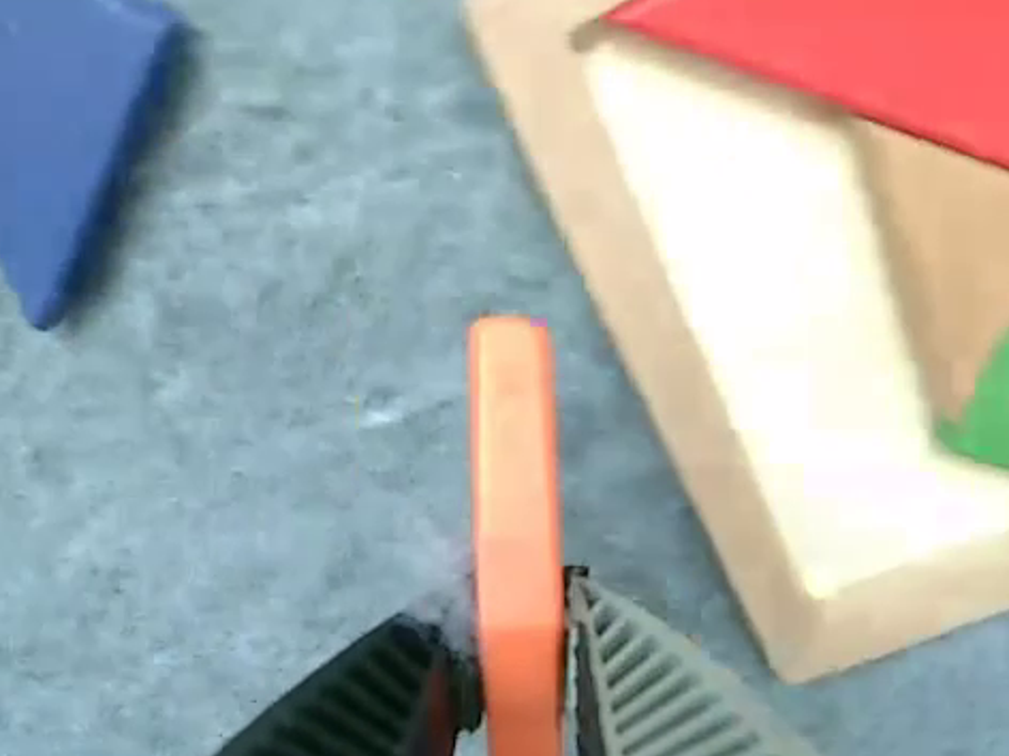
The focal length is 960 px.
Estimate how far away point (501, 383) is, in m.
0.11
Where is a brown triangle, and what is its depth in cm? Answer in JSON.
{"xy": [973, 233], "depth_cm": 12.5}
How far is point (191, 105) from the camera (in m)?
0.13
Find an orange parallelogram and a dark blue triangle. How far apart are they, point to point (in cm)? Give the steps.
Orange parallelogram: pixel (518, 528), depth ≈ 11.3 cm
Dark blue triangle: pixel (33, 63), depth ≈ 11.6 cm
Difference across the image ≈ 8.0 cm
Depth difference = 11.6 − 11.3 = 0.3 cm
Distance = √(difference across the image² + depth difference²) = √(8.0² + 0.3²) = 8.0 cm
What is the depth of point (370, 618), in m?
0.17
